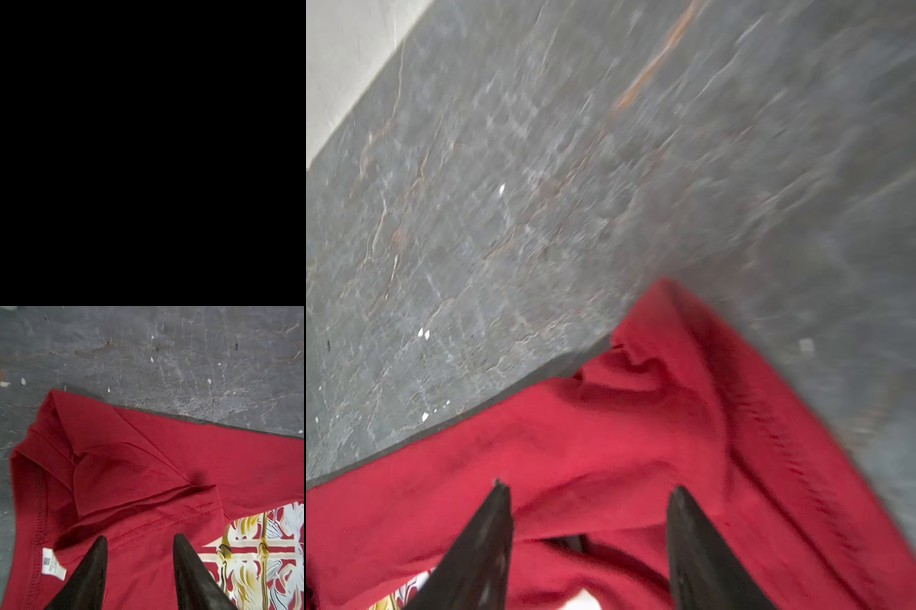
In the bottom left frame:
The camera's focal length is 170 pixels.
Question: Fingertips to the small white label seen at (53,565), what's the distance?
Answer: 0.091 meters.

